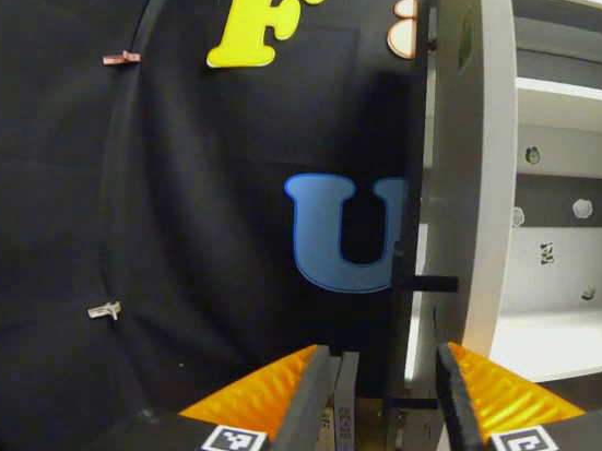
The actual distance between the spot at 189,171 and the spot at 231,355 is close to 54.2 centimetres.
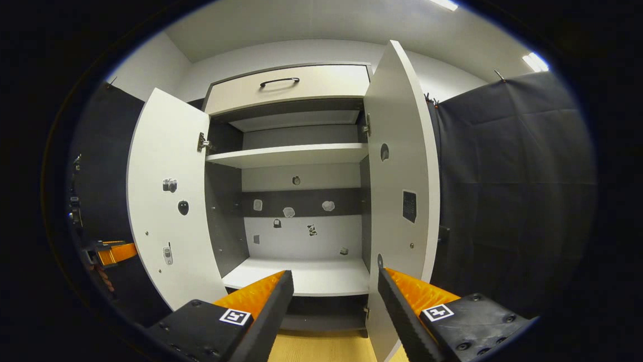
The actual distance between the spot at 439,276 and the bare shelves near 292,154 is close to 121.4 centimetres.
